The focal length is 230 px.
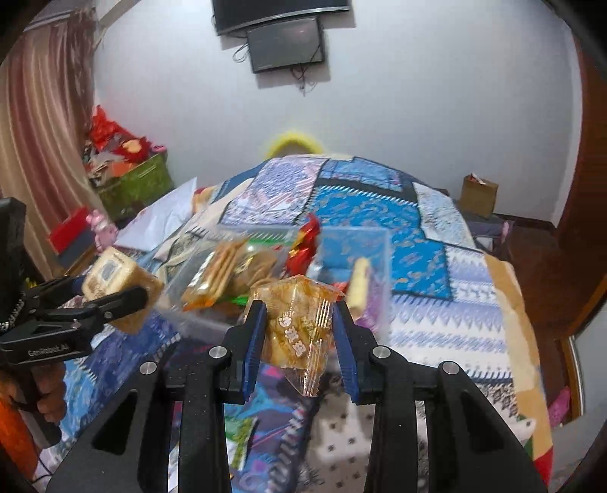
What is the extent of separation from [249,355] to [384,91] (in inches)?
52.18

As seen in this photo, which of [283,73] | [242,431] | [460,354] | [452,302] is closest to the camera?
[242,431]

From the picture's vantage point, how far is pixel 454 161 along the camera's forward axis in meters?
1.08

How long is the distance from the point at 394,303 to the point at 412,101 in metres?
1.20

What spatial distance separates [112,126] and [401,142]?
84.49 inches

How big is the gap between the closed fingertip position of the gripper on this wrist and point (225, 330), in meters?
0.10

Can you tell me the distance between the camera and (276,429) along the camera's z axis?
0.556 ft

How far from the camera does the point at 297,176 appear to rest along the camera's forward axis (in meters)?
0.52

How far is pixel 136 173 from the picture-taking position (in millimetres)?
1212

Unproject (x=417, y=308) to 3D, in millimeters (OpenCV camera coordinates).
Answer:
(145, 69, 252)

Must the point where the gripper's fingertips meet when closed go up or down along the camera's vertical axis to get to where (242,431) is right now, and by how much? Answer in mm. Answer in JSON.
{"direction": "down", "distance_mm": 122}

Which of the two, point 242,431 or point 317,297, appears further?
point 242,431

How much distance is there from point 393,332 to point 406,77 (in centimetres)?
126.1

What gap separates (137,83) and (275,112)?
1.13 meters

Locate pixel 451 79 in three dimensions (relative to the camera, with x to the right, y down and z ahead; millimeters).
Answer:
(817, -913, 777)

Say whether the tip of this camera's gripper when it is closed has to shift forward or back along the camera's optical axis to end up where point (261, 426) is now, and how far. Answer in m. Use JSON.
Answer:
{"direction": "forward", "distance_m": 0.044}

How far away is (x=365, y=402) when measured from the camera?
0.205 feet

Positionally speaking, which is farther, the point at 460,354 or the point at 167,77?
the point at 167,77

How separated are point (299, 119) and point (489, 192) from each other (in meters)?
1.09

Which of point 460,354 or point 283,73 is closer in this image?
point 460,354

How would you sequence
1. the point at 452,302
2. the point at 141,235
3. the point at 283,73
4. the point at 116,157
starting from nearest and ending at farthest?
the point at 452,302 → the point at 141,235 → the point at 283,73 → the point at 116,157

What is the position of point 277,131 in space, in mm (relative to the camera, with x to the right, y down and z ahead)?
(-112, -701, 1235)

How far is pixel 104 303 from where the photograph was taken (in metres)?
0.11

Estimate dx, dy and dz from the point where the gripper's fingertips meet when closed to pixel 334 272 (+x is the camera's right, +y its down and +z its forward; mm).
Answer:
(51, -9, 190)

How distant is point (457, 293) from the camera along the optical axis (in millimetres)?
260

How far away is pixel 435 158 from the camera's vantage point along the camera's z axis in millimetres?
1114

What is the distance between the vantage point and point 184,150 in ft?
4.65
